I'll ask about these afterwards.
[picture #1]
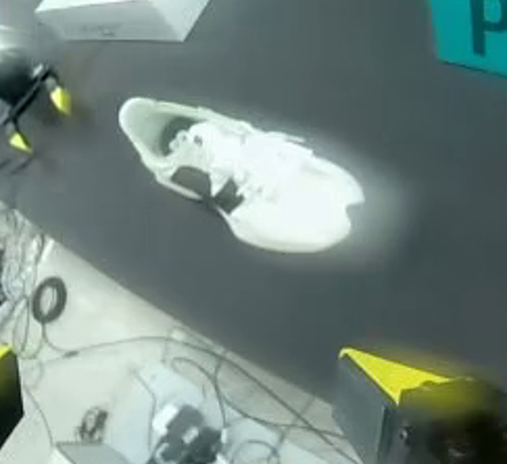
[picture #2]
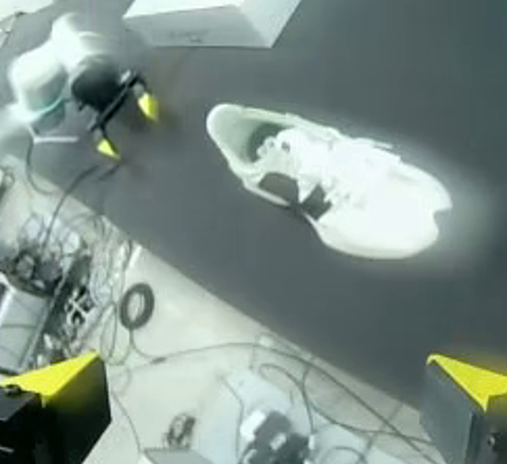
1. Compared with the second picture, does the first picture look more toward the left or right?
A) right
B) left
A)
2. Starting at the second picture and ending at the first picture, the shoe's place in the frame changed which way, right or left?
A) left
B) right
A)
